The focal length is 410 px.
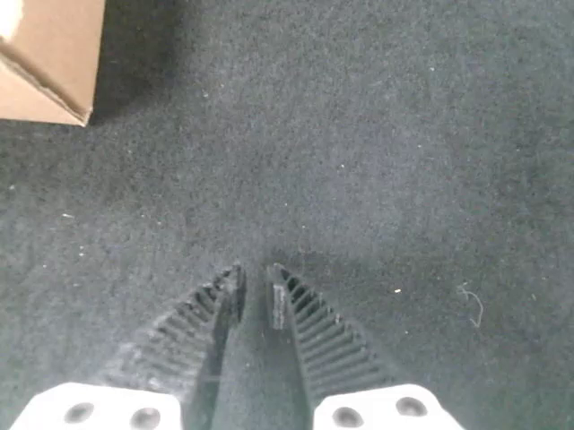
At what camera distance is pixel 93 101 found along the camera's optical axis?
141 mm

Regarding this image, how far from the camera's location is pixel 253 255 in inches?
5.54

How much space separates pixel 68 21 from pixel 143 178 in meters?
0.051

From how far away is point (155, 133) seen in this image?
0.467 ft

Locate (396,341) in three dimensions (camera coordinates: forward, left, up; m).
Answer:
(0.142, -0.040, -0.046)

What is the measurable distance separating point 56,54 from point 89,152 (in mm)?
37

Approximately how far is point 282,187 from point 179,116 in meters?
0.044

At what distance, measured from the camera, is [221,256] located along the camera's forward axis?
0.140m

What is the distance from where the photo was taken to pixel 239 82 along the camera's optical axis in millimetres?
146

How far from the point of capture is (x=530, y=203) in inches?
5.89

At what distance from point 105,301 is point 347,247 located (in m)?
0.084

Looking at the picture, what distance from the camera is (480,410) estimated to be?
14.2 centimetres

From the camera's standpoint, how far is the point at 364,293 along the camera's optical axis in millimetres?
143

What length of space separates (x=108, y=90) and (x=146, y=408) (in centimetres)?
11.0

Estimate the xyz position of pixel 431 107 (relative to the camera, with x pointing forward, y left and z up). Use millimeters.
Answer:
(151, -56, 38)

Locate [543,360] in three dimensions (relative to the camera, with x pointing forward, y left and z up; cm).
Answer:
(14.5, -9.4, -5.3)

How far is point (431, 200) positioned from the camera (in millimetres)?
147
